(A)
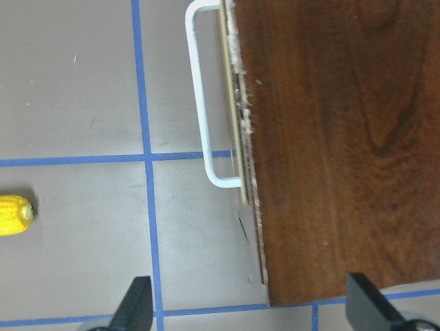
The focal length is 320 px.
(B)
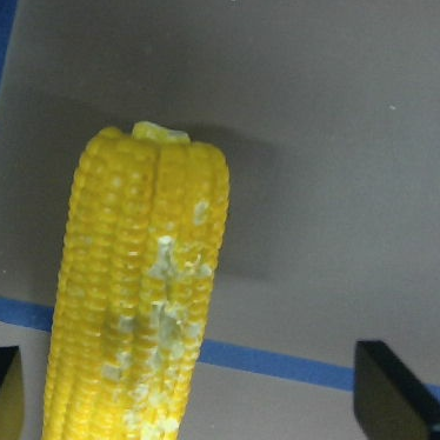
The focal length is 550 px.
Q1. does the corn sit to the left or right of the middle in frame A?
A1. left

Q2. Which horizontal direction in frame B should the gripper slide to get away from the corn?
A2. right

